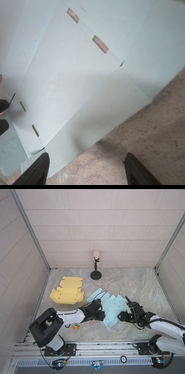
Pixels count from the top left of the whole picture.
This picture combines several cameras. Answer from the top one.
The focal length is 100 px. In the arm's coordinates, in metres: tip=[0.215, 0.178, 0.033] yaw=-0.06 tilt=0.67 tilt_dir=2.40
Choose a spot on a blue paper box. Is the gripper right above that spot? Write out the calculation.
Blue paper box: pixel (78, 72)
Where the gripper would land: (94, 147)
Error right in the picture ≈ -0.017 m
Error up in the picture ≈ 0.076 m
Picture right, in the arm's axes = (cos(yaw), sin(yaw)) = (cos(-0.06), sin(-0.06)) = (0.998, -0.060)
Picture up, in the arm's axes = (-sin(yaw), cos(yaw)) = (0.060, 0.998)
Move = error right × picture right + error up × picture up = -0.017 × (0.998, -0.060) + 0.076 × (0.060, 0.998) = (-0.012, 0.077) m
Target = tip + move = (0.215, 0.178) + (-0.012, 0.077) = (0.203, 0.255) m
Distance to move = √((-0.012)² + 0.077²) = 0.078 m
Lined up (within 0.02 m)? 0.078 ≥ 0.02, so no
